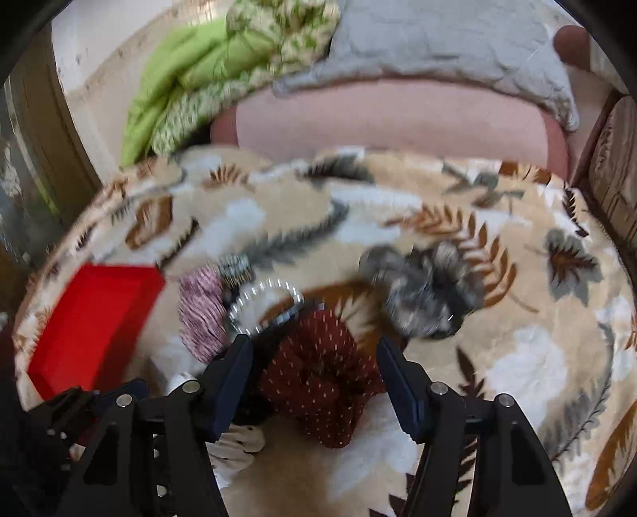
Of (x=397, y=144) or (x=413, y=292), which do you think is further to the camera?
(x=397, y=144)

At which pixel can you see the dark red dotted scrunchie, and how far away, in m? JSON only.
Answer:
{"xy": [323, 378], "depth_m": 0.144}

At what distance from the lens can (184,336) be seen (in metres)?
0.189

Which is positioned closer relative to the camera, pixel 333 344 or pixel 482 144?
pixel 333 344

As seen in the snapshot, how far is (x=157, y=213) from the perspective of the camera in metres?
0.353

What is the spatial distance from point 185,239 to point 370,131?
1.141 ft

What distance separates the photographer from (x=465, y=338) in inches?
7.00

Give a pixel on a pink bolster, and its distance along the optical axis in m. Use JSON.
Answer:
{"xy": [390, 119], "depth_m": 0.337}

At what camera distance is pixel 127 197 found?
0.459 m

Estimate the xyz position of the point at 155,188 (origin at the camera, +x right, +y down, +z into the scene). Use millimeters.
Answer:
(-351, -193, 432)

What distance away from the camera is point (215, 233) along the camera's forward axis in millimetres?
324

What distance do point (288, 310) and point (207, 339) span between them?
0.256ft

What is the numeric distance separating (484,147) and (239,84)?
0.470m

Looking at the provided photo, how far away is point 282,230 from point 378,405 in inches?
8.81

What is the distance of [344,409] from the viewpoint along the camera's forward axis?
0.146 m

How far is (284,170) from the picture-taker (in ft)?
1.288

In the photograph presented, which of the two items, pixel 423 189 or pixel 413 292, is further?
pixel 423 189

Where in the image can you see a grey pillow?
[418,40]

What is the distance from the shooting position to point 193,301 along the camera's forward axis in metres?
0.197

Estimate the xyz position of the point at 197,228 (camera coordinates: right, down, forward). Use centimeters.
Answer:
(-18.0, -7.3, 34.3)

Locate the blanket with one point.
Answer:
(518, 358)
